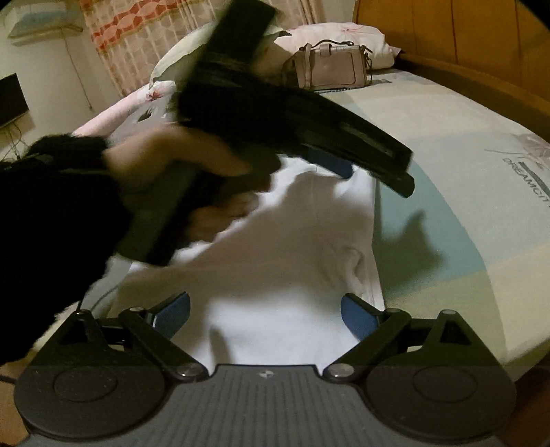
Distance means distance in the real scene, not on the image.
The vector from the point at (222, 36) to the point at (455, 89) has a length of 685mm.
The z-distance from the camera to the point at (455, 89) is 456mm.
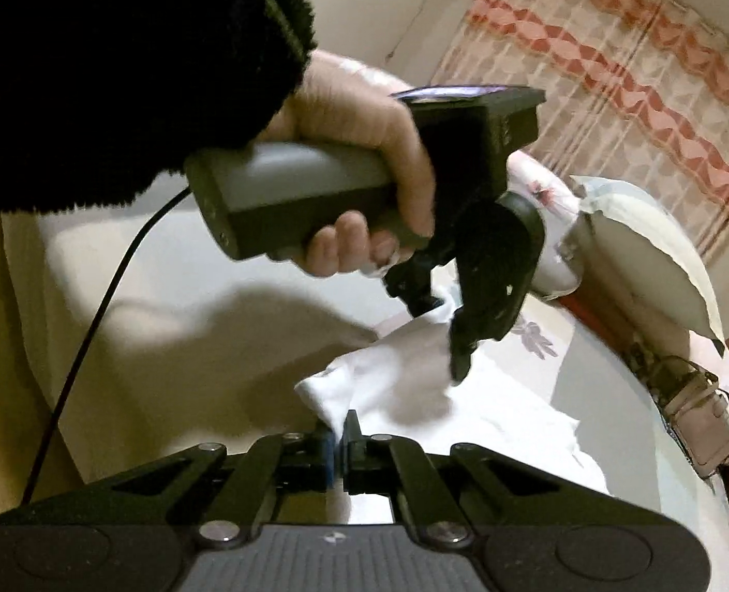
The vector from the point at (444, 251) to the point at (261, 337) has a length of 125mm.
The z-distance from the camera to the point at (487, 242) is 196mm.
